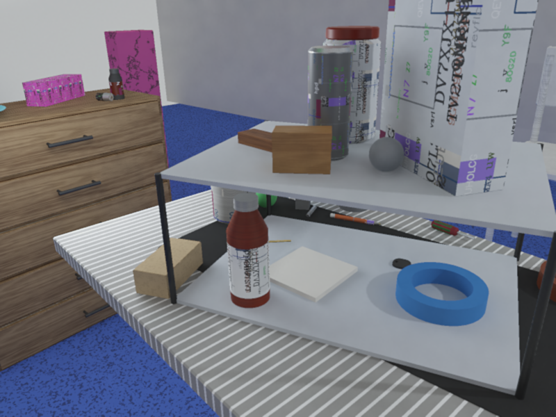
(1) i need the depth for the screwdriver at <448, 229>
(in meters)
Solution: 0.793 meters
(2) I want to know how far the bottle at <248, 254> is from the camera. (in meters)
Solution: 0.570 meters
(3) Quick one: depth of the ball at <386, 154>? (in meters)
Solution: 0.522 meters
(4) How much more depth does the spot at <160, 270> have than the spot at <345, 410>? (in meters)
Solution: 0.175 meters
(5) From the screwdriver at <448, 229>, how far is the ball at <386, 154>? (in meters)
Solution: 0.332 meters
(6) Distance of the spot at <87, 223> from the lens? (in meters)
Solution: 1.516 meters
